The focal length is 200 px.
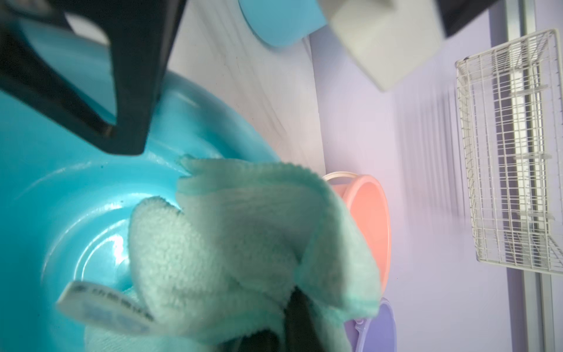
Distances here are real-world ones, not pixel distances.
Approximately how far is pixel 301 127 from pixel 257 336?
1.565ft

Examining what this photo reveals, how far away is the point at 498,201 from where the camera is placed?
0.364 m

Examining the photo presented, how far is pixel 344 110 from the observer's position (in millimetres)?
552

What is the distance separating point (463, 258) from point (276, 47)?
58.9cm

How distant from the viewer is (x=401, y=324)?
51.4 cm

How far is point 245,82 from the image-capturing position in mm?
388

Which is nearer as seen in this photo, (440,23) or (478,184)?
(440,23)

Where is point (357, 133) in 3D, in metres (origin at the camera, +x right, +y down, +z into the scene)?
(0.214, -0.099, 0.535)

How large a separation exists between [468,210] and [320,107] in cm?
41.5

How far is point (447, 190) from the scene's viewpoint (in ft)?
1.378

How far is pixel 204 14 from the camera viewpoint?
33.3 cm

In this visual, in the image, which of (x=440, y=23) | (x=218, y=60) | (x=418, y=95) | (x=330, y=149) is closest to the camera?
(x=440, y=23)

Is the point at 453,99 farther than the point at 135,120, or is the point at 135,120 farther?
the point at 453,99

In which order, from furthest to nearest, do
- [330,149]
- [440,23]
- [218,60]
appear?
[330,149] → [218,60] → [440,23]

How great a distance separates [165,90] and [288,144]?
0.399 m

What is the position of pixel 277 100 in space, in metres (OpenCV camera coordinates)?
(-0.002, -0.155, 0.451)

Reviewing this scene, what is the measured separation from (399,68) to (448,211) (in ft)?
1.642

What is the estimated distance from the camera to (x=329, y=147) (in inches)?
23.29

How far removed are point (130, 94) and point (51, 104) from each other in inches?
1.10

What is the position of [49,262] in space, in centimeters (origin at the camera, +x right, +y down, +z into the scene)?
(-16.6, 6.1, 14.3)

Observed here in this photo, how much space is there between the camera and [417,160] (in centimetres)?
45.1

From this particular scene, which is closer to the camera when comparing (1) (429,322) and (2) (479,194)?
(2) (479,194)

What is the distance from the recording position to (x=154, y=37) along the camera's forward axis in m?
0.052
